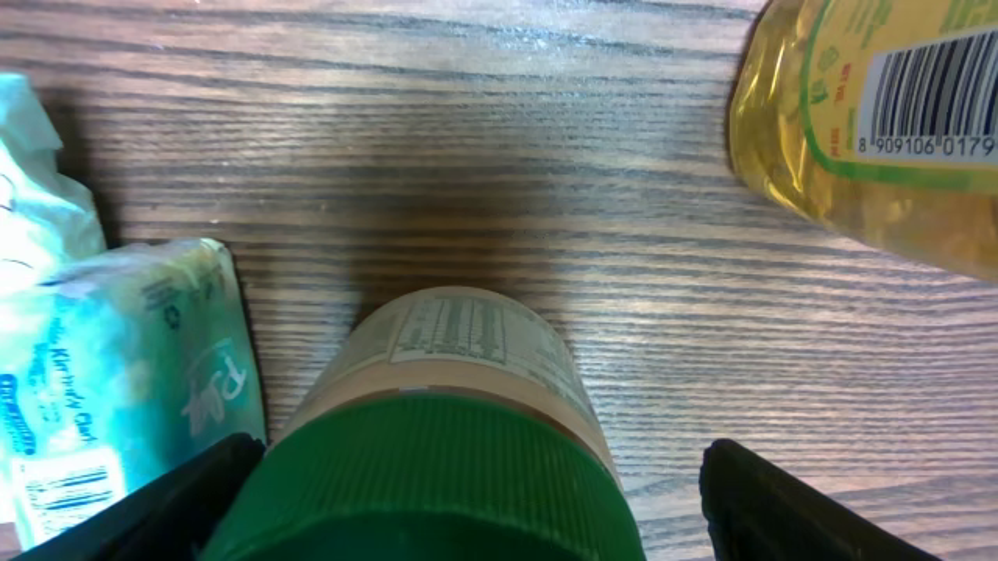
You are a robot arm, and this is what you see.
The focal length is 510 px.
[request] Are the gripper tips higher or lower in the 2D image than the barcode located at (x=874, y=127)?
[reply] The gripper tips are lower in the 2D image.
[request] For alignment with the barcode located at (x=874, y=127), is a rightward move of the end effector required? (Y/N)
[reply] Y
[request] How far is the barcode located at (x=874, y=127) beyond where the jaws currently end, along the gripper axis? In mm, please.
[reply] Close to 12 millimeters.
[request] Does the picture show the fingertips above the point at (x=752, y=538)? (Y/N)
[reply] Y.
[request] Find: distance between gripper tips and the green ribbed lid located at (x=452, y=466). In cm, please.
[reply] That's about 3 centimeters.
